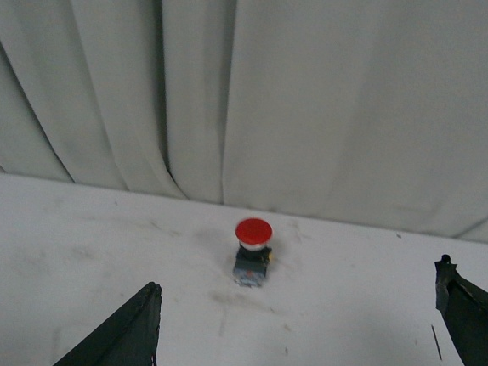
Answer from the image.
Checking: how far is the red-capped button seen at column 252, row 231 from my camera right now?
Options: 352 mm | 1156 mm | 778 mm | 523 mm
352 mm
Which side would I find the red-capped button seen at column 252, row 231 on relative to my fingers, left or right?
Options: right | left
left
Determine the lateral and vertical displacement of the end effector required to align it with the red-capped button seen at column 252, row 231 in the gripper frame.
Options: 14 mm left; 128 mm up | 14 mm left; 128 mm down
14 mm left; 128 mm down
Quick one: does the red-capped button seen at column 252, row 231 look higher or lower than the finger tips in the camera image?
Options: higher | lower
higher
